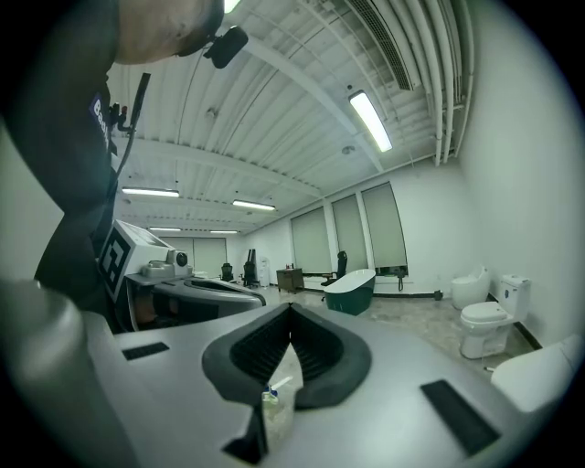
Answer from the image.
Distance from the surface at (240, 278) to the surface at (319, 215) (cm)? 404.4
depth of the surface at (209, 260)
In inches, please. 193.4
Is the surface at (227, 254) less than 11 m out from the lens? yep
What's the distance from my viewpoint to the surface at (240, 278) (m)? 5.403
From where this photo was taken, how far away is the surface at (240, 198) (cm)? 361.5
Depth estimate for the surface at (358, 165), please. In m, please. 2.635
